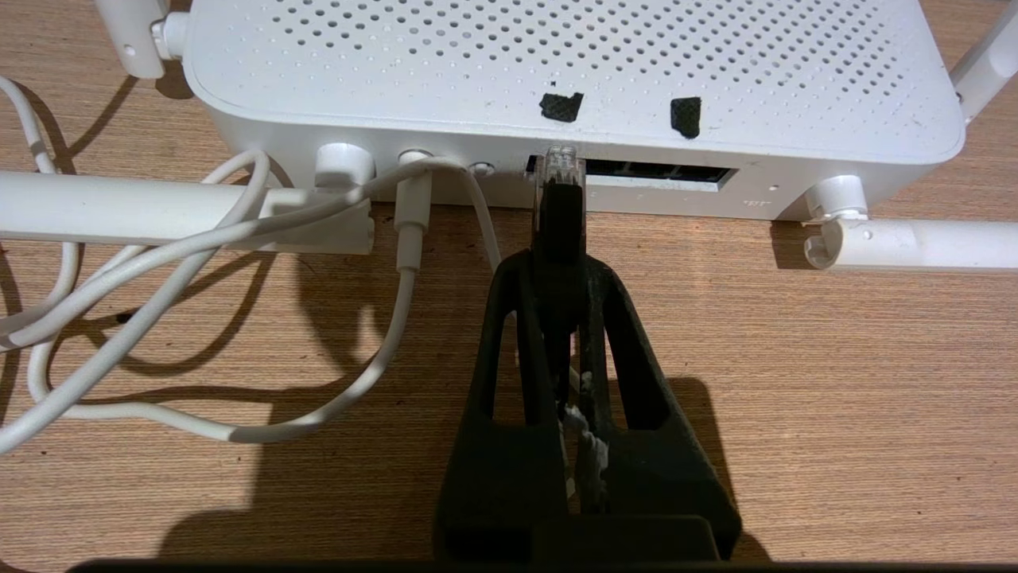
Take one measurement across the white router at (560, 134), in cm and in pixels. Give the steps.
Physical size ≈ 18.2 cm
Opposite edges: (221, 134), (964, 134)
Apparent size = 964 − 221 = 743 px
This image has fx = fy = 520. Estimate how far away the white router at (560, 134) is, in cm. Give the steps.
Depth = focal length × physical size / apparent size = 520 × 18.2 / 743 = 12.7 cm
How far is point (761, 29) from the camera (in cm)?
13.2
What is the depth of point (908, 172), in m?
0.129
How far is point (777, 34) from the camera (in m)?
0.132
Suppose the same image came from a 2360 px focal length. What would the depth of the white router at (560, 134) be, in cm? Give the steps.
Depth = focal length × physical size / apparent size = 2360 × 18.2 / 743 = 57.8 cm
